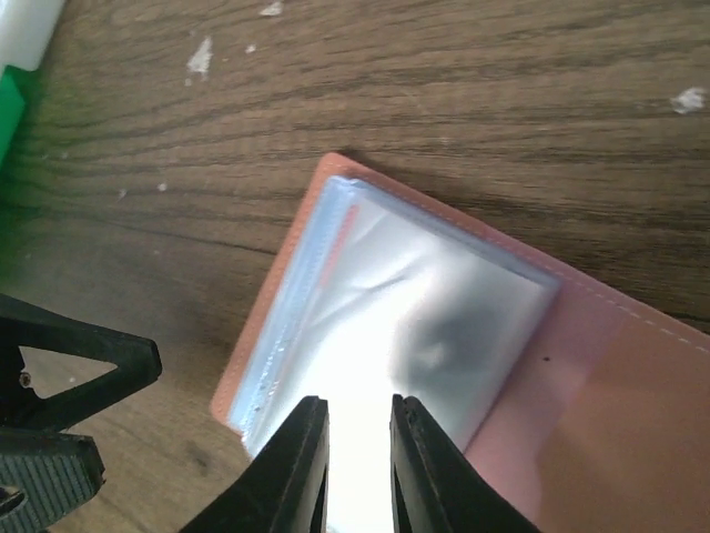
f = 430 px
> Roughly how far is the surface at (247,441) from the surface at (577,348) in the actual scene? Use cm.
10.9 centimetres
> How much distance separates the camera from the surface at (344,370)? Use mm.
129 millimetres
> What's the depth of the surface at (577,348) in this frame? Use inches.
4.2 inches
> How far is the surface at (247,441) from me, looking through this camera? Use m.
0.149 metres
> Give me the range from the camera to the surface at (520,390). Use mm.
113 millimetres
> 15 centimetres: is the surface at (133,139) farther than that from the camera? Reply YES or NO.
YES
